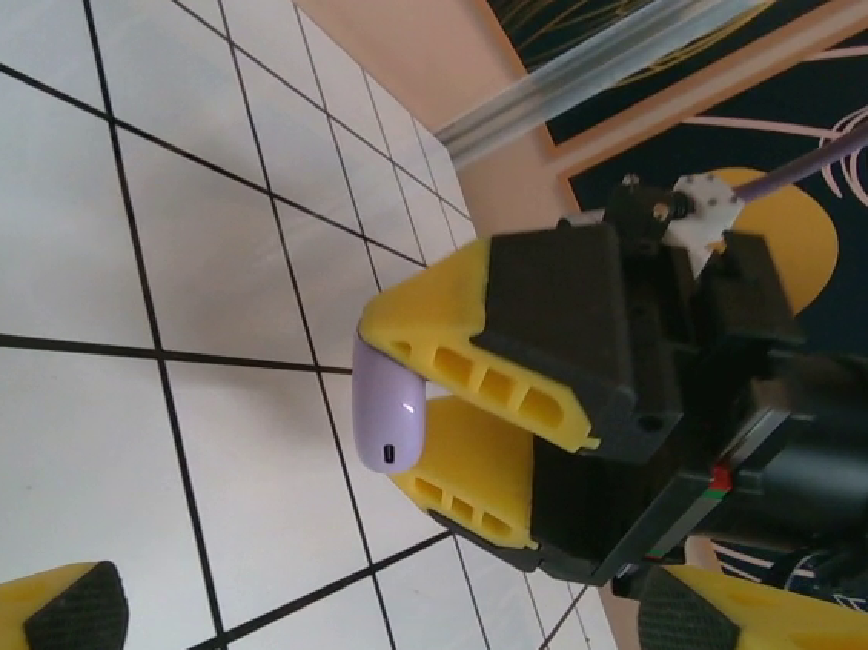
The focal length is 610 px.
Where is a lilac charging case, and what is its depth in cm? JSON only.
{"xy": [390, 407], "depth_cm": 16.1}
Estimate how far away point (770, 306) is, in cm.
14.0
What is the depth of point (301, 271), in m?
0.33
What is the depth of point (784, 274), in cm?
59.4
